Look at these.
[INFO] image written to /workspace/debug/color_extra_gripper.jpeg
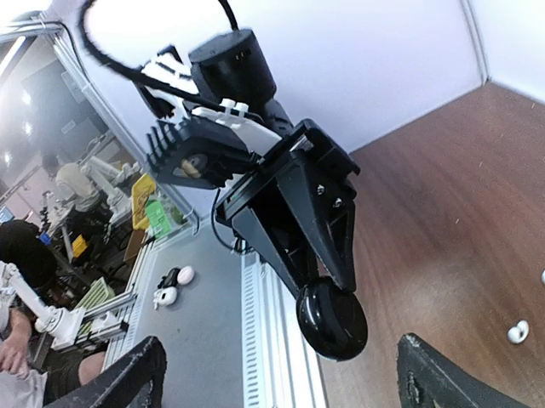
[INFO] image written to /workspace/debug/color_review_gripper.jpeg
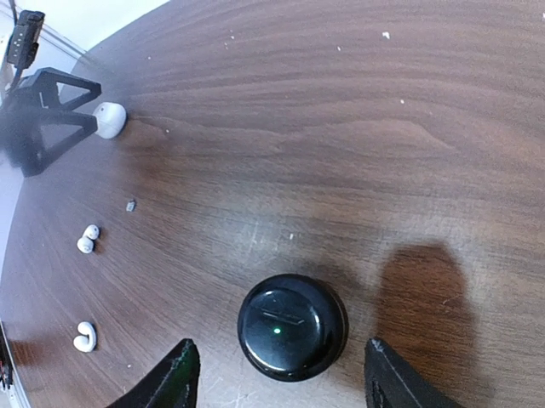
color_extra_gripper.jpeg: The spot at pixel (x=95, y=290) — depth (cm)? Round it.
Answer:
103 cm.
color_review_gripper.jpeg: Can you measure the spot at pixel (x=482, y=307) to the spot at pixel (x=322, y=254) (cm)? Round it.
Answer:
8 cm.
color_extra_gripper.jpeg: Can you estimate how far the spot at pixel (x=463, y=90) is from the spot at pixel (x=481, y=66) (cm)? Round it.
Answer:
11 cm.
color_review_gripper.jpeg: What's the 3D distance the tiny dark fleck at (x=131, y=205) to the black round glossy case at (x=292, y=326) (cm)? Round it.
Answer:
18 cm.
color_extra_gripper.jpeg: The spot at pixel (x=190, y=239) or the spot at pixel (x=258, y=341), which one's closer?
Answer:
The spot at pixel (x=258, y=341).
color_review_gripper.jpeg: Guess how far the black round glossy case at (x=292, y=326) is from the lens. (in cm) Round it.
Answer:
11 cm.
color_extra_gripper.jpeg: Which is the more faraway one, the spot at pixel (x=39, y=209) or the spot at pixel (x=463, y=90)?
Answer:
The spot at pixel (x=39, y=209).
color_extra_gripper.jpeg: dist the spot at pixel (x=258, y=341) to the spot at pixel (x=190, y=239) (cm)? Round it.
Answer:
45 cm.
